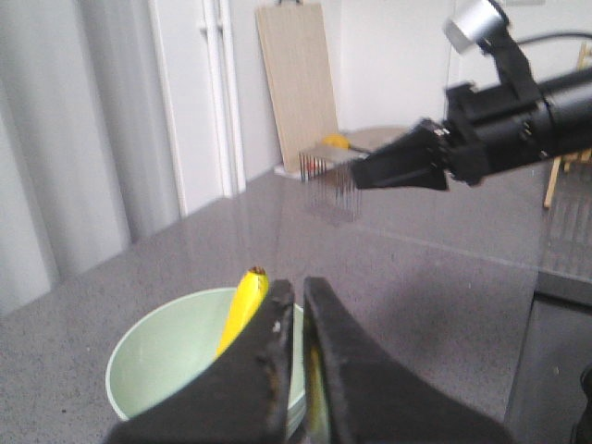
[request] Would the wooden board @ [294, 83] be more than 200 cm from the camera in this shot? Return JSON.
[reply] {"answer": false}
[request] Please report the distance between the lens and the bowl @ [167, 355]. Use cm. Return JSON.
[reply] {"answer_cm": 49}
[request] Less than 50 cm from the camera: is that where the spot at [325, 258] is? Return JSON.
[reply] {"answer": false}
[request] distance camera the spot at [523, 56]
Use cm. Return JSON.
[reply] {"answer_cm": 31}
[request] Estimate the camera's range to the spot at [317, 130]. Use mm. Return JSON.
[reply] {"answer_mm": 1172}
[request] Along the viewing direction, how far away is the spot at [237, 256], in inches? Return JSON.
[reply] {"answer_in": 30}
